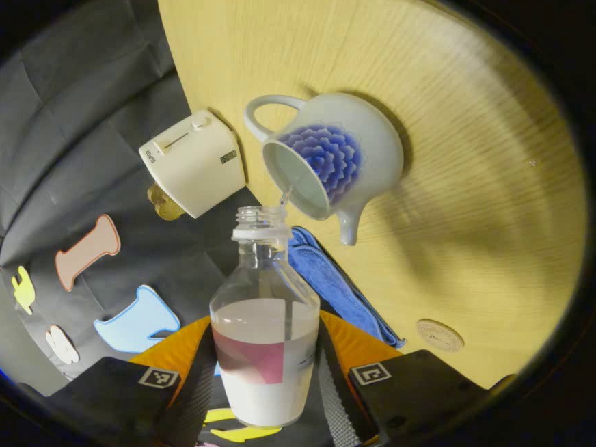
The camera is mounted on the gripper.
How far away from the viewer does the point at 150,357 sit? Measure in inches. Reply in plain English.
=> Looking through the camera, the point at 150,357 is about 2.7 in away.
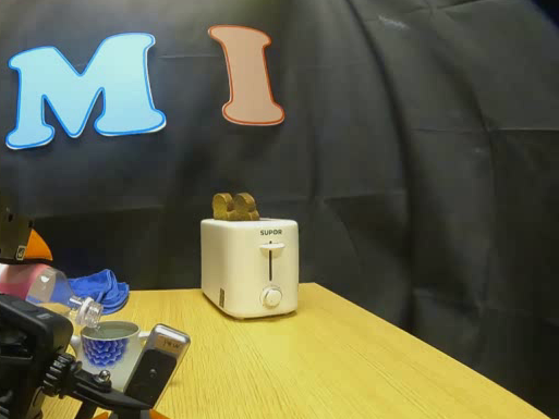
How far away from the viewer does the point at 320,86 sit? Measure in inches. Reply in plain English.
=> Looking through the camera, the point at 320,86 is about 33.6 in away.
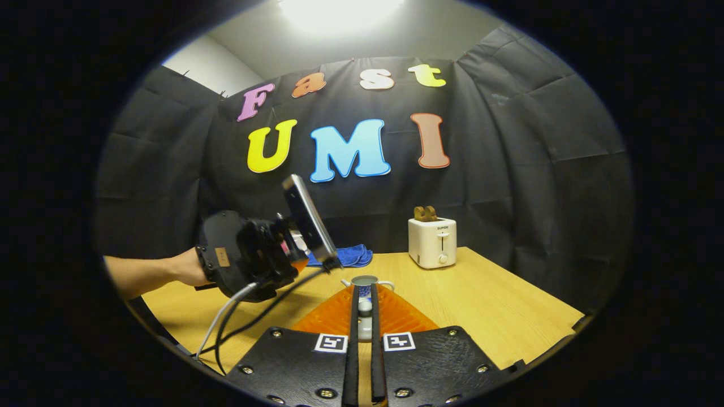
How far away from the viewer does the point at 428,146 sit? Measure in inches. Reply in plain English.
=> Looking through the camera, the point at 428,146 is about 28.8 in away.
